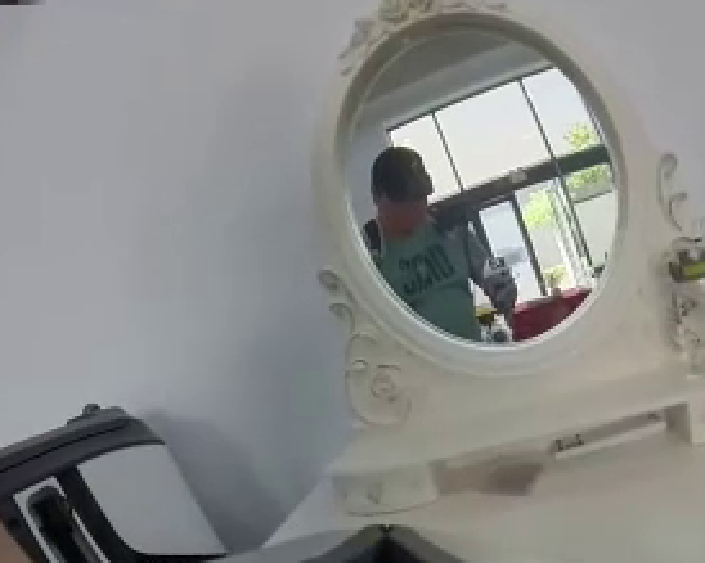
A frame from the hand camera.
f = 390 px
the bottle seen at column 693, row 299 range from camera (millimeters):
422
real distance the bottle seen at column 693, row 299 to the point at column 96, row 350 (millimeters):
1328
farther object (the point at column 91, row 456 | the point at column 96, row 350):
point at column 96, row 350
